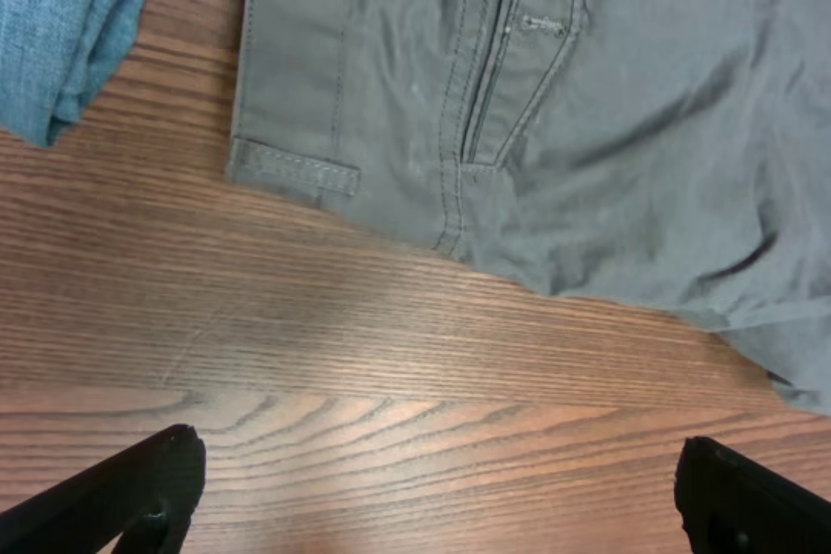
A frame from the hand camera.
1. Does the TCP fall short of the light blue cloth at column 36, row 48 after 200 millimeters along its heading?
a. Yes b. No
b
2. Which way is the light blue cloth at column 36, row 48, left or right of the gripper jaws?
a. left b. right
a
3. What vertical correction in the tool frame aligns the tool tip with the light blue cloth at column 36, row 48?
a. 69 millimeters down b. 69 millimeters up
b
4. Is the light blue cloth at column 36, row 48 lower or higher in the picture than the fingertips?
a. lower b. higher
b
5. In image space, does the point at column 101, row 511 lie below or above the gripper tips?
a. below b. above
a
